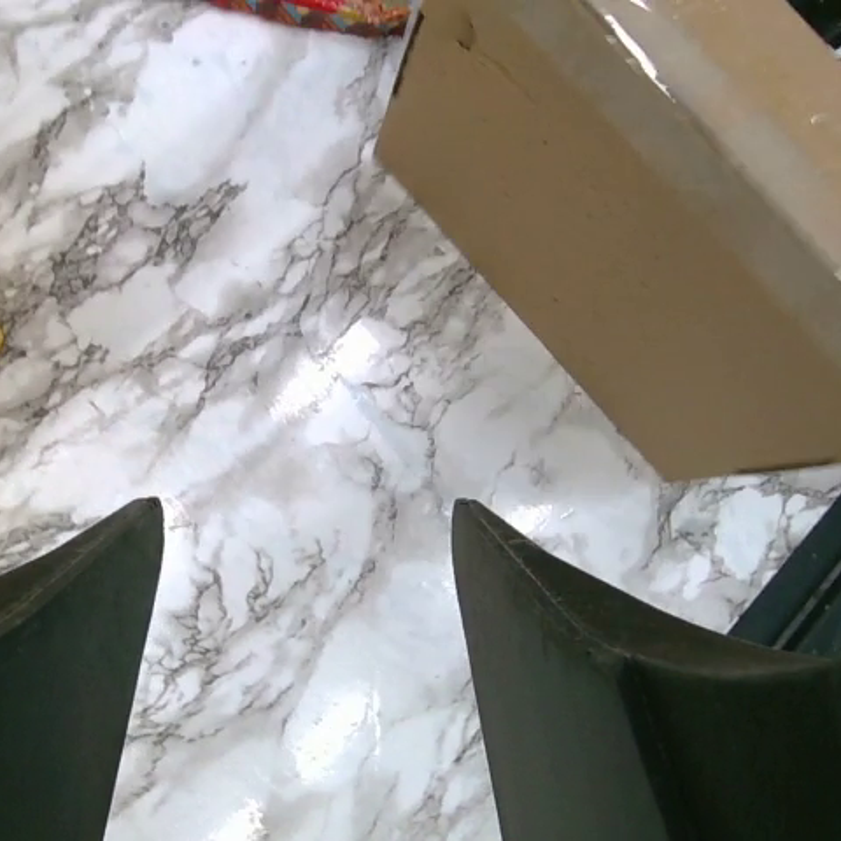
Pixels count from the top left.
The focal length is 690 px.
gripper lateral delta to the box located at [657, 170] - 4.9 in to the right.
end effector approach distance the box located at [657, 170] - 5.8 in.
